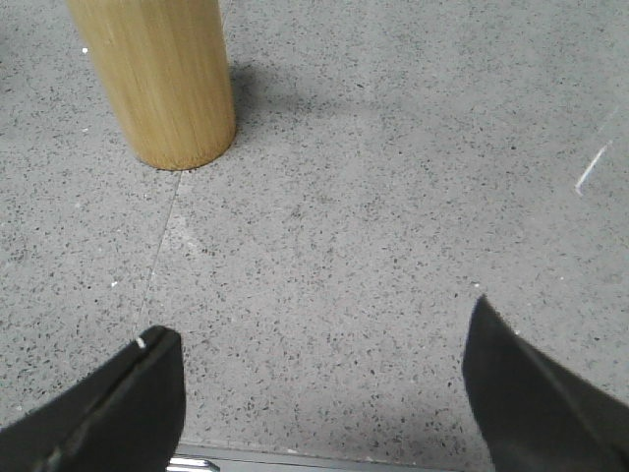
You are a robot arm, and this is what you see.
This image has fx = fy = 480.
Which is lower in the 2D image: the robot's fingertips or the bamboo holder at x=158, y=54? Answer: the robot's fingertips
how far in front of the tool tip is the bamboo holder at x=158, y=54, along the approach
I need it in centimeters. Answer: 17.9 centimeters
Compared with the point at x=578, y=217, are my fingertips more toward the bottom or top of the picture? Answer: bottom
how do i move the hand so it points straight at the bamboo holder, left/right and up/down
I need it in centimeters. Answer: 8.7 centimeters to the left / 6.4 centimeters up
